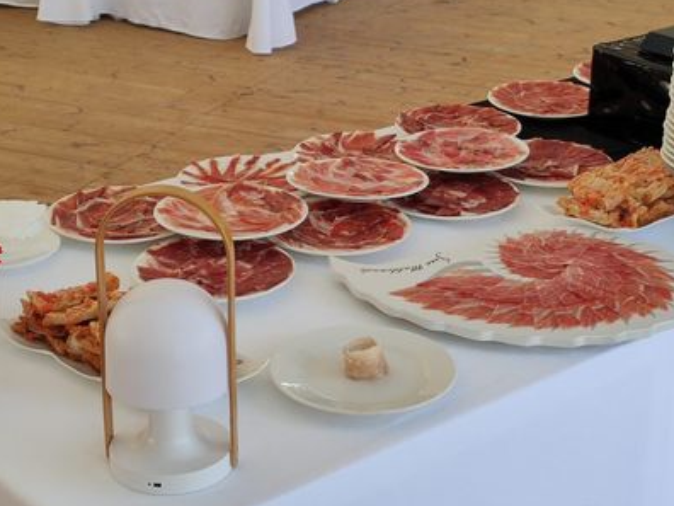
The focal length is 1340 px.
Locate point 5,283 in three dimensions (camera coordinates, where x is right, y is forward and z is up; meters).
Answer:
(-0.34, 1.38, -0.03)

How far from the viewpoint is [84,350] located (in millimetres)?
1183

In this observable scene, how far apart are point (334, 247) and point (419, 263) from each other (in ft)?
0.34

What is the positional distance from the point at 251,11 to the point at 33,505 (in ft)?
11.9

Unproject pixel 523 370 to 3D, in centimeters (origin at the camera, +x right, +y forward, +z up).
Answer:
(17, 121, -11)

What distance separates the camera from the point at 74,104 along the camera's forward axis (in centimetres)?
396

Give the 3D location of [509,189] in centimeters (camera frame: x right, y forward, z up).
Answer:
(21, 162, 8)

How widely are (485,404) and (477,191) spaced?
521 millimetres

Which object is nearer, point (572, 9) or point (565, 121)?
point (565, 121)

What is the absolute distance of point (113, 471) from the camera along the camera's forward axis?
3.37 feet

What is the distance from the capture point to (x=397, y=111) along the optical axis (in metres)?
3.87

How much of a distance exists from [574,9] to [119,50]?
5.65ft

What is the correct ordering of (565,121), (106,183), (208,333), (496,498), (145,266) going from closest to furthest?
(208,333) → (496,498) → (145,266) → (565,121) → (106,183)

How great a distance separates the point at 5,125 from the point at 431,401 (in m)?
2.91

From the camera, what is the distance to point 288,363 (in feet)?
3.92

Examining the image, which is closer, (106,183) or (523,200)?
(523,200)

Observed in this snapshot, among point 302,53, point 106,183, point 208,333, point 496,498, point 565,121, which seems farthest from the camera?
point 302,53

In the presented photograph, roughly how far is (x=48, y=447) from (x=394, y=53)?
11.4 feet

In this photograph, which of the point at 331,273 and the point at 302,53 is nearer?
the point at 331,273

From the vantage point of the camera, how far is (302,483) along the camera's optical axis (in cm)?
103

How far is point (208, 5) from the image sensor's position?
4491mm

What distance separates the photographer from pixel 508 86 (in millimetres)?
2004

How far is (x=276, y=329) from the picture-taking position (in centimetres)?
130
